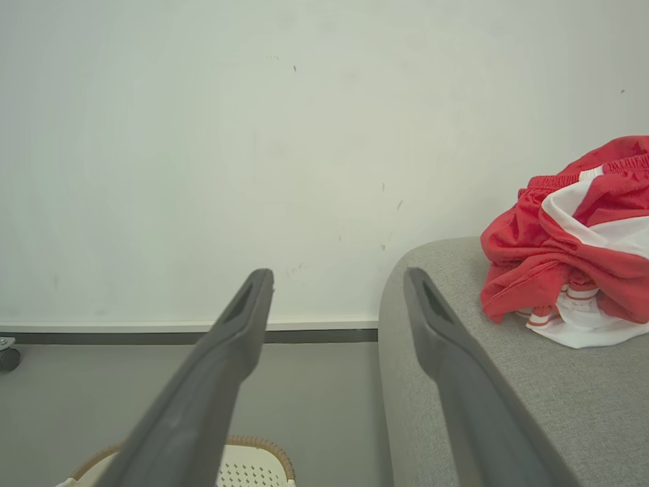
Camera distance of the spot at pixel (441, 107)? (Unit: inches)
Roughly 22.4 in from the viewpoint.
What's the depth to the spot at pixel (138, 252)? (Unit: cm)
The spot at pixel (138, 252) sits about 74.2 cm away.
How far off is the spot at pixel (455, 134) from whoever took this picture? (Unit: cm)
Roughly 58.4 cm from the viewpoint.
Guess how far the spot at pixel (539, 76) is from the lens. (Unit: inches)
Looks like 20.9 in.
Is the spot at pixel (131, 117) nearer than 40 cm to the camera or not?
No.
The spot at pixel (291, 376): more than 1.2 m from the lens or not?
No.
